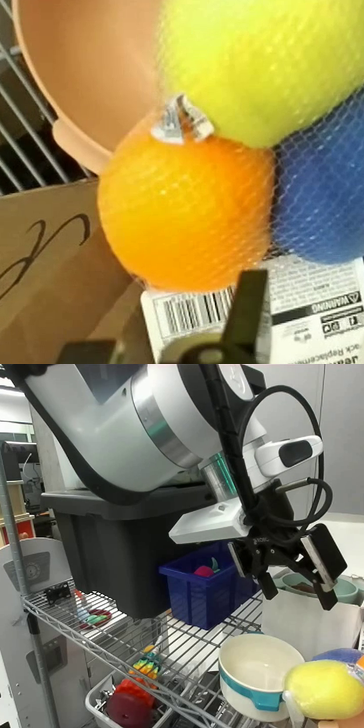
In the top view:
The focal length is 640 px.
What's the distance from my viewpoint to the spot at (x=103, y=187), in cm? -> 24.7
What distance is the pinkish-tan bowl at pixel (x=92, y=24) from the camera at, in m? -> 0.317
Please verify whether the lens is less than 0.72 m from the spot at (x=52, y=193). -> Yep.
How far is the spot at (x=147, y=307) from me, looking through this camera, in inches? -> 11.4
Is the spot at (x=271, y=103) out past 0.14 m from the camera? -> Yep.
